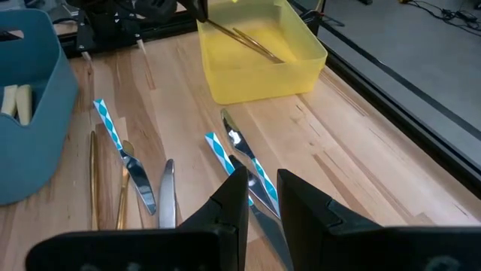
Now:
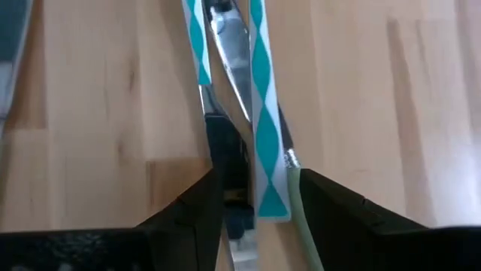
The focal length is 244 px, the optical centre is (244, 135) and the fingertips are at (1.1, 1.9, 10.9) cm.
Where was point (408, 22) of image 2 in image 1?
[320, 152]
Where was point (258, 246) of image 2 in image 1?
out of view
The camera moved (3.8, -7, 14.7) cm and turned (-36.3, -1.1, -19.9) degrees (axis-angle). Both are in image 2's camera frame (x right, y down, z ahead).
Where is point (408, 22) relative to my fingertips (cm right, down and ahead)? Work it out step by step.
In image 1: (320, 152)
Lens distortion: small
Without the rotation = (320, 152) rotated by (36.3, 1.1, 19.9) degrees = (354, 17)
Disparity in x = 354 − 408 = -54 px
Pixels from centre = 354 − 244 = 110 px
Depth = (focal length × move right − pixels from centre × move ahead) / disparity = (244 × 3.8 − 110 × 14.7) / (-54) = (927.2 − 1617) / (-54) = -689.8 / (-54) = 12.8 cm
Right of the camera = (x − centre x) × depth / focal length = (408 − 244) × 12.8 / 244 = 8.6 cm
Down from the camera = (y − centre y) × depth / focal length = (22 − 135) × 12.8 / 244 = -5.9 cm
From the fingertips = (right, down, depth) − fingertips = (8.6, -5.9, 12.8) − (1.1, 1.9, 10.9) = (7.5, -7.8, 1.9) cm
If I closed now, would that point be between the fingertips? no
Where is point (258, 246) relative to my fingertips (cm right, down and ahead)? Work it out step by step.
In image 1: out of view, so can't triangulate
Estimated depth ≈ 11.9 cm
Right of the camera = (x − centre x) × depth / focal length = (258 − 244) × 11.9 / 244 = 0.7 cm
Down from the camera = (y − centre y) × depth / focal length = (246 − 135) × 11.9 / 244 = 5.4 cm
From the fingertips = (right, down, depth) − fingertips = (0.7, 5.4, 11.9) − (1.1, 1.9, 10.9) = (-0.4, 3.5, 1.0) cm
If I closed now, would that point be between the fingertips? no
